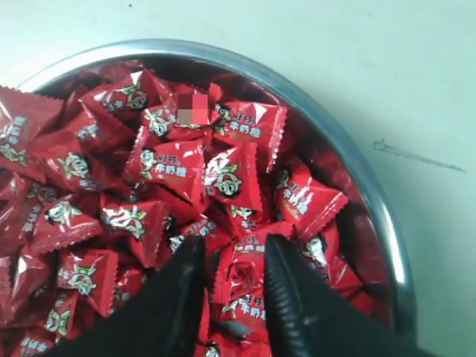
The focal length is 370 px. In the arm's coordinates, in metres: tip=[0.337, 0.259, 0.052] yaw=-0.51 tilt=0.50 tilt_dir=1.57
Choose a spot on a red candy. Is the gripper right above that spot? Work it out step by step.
Red candy: at (308, 204)
Spot straight below the gripper: (257, 243)
Error right in the picture ≈ 0.021 m
Error up in the picture ≈ 0.018 m
Picture right, in the arm's axes = (cos(yaw), sin(yaw)) = (cos(-0.51), sin(-0.51)) = (0.873, -0.488)
Picture up, in the arm's axes = (-sin(yaw), cos(yaw)) = (0.488, 0.873)
Move = error right · picture right + error up · picture up = 0.021 · (0.873, -0.488) + 0.018 · (0.488, 0.873) = (0.027, 0.005) m
Target = tip + move = (0.337, 0.259) + (0.027, 0.005) = (0.364, 0.264) m
Distance to move = √(0.027² + 0.005²) = 0.027 m
Lined up (within 0.02 m)? 0.027 ≥ 0.02, so no
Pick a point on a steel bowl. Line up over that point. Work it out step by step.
Steel bowl: at (372, 247)
Spot straight below the gripper: (257, 243)
Error right in the picture ≈ 0.047 m
Error up in the picture ≈ 0.001 m
Picture right, in the arm's axes = (cos(yaw), sin(yaw)) = (cos(-0.51), sin(-0.51)) = (0.873, -0.488)
Picture up, in the arm's axes = (-sin(yaw), cos(yaw)) = (0.488, 0.873)
Move = error right · picture right + error up · picture up = 0.047 · (0.873, -0.488) + 0.001 · (0.488, 0.873) = (0.042, -0.022) m
Target = tip + move = (0.337, 0.259) + (0.042, -0.022) = (0.379, 0.237) m
Distance to move = √(0.042² + (-0.022)²) = 0.047 m
Lined up before the move (within 0.02 m)? 0.047 ≥ 0.02, so no
